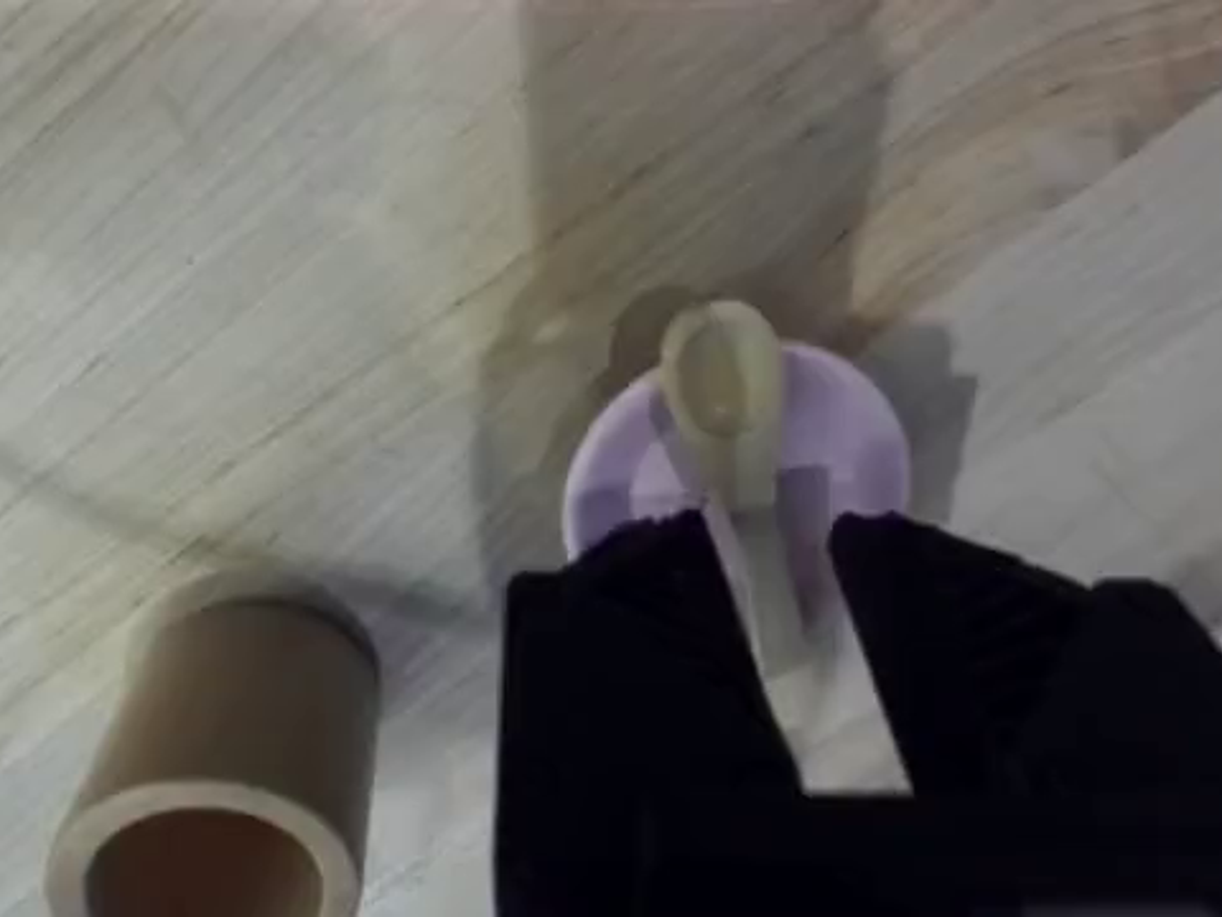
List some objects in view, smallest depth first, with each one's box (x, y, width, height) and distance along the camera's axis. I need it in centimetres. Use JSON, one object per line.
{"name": "brown cup", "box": [46, 576, 333, 341], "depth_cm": 16.8}
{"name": "purple bowl", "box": [563, 344, 346, 267], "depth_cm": 20.9}

